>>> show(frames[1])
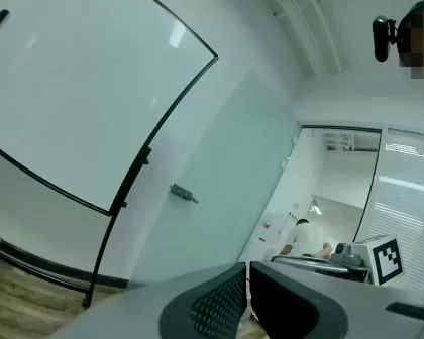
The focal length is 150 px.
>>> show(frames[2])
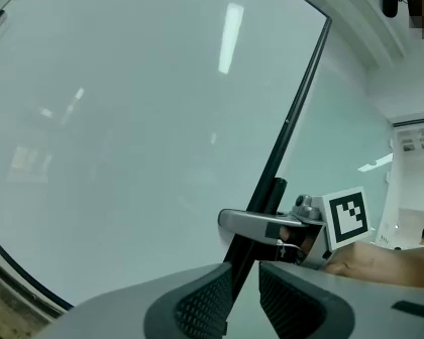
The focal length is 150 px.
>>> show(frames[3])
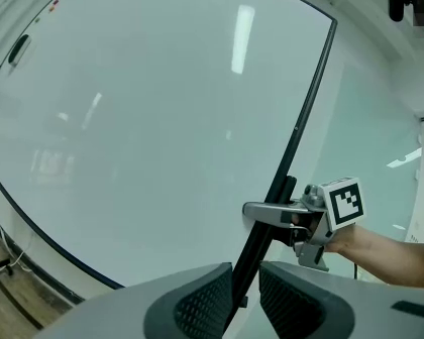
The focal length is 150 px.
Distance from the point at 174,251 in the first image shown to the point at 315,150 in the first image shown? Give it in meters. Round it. 2.9 metres
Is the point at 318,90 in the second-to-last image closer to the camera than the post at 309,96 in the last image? no
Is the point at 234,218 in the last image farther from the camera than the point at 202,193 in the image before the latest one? yes
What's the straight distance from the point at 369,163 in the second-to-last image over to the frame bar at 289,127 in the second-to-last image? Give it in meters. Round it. 1.1 metres
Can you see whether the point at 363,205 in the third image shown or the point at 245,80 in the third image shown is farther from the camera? the point at 245,80 in the third image shown
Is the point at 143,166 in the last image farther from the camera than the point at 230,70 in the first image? no
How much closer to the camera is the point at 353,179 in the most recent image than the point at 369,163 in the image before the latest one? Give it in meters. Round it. 0.6 metres
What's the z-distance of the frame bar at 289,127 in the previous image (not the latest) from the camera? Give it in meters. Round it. 0.2 metres
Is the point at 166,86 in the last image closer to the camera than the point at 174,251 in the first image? yes
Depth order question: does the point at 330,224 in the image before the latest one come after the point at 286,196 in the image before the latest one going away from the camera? no
